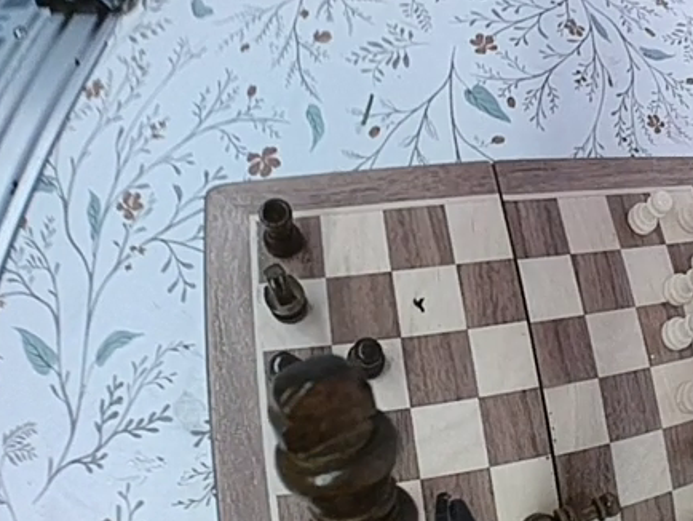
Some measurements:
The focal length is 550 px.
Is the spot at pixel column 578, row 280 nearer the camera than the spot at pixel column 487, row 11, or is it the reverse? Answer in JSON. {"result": "spot at pixel column 578, row 280"}
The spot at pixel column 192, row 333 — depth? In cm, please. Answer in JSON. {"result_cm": 25.7}
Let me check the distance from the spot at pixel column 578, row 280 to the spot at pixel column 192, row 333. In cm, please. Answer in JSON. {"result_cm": 18.8}
